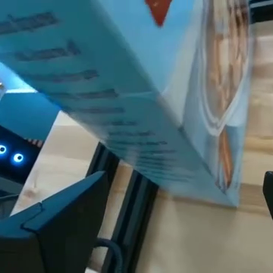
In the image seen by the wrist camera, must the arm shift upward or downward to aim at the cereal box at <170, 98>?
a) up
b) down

a

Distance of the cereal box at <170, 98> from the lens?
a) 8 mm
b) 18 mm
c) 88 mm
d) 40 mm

c

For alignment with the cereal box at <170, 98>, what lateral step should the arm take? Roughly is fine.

8 mm to the left

